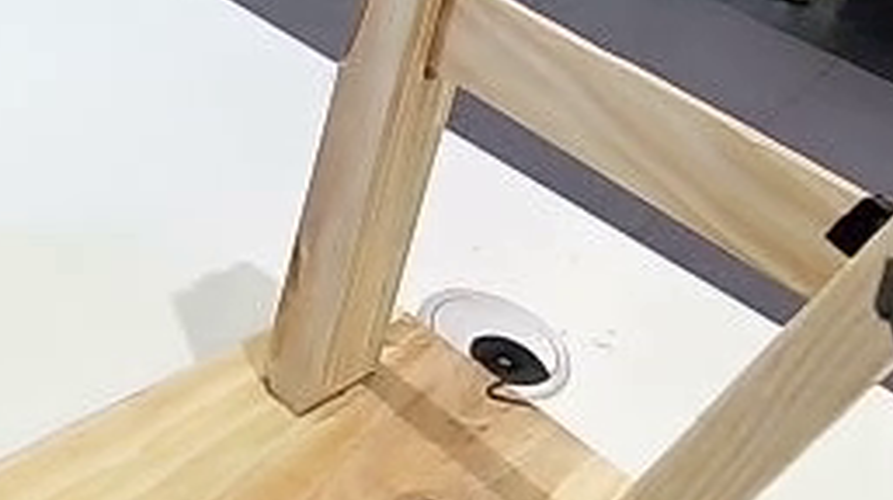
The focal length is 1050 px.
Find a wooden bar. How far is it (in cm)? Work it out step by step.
Pixel: (731, 185)
Edges: (443, 28), (830, 240)
Size in pixels = √((830 − 443)² + (240 − 28)²) = 441 px
Real size ≈ 10.3 cm
Depth = focal length × real size ÷ size in pixels = 1050 × 10.3 ÷ 441 = 24.5 cm
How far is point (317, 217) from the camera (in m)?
0.28
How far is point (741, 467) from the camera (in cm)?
22.5
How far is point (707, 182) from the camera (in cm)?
23.2
